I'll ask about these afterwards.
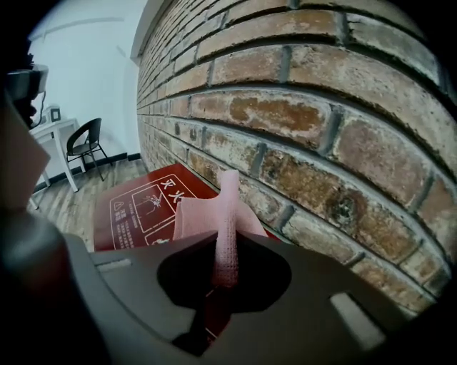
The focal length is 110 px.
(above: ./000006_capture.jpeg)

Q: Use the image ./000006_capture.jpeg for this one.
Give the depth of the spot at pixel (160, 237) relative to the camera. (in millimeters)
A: About 100 mm.
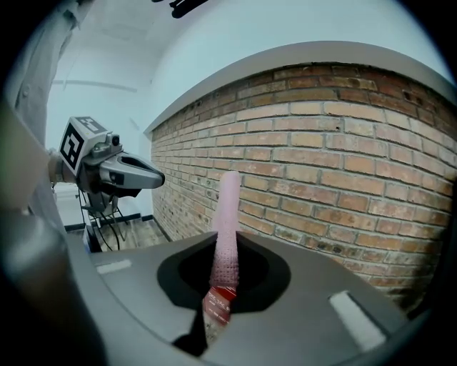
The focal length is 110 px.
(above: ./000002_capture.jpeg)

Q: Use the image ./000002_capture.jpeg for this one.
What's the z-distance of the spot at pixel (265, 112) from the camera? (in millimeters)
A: About 386 mm.
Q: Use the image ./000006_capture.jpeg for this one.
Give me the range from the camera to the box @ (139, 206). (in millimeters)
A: About 127 mm.
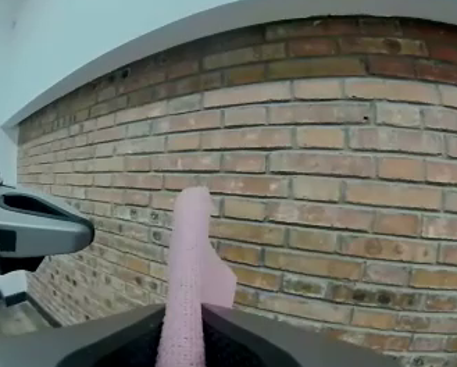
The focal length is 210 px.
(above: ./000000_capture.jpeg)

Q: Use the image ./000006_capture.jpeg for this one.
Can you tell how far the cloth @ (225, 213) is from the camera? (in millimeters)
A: About 97 mm.
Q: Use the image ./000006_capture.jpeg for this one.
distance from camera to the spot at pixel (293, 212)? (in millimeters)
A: About 116 mm.
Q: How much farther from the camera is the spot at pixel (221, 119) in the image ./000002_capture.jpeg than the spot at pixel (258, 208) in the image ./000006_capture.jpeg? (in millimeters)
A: 381 mm.
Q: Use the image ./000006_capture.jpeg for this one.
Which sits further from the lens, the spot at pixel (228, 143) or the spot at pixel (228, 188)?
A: The spot at pixel (228, 143).
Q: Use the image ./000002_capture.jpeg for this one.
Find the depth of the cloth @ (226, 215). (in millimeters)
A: About 100 mm.
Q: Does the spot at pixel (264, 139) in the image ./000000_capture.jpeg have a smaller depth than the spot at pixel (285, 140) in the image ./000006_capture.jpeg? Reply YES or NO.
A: NO.
